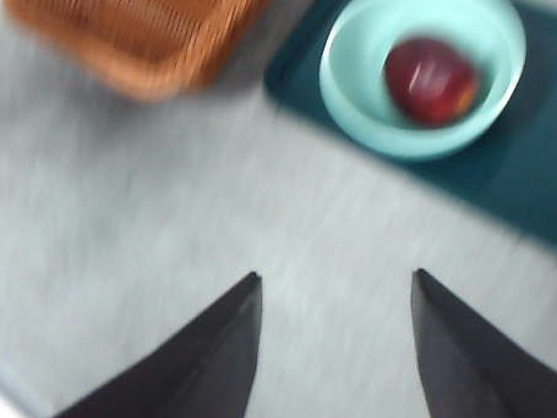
Quick check: the plum wider than 0.09 m? Reply YES or NO.
NO
Find the depth of the plum. Measure in m.
0.34
how far is it the plum seen at (429, 80) to the bowl seen at (354, 90)
Measure in m.
0.05
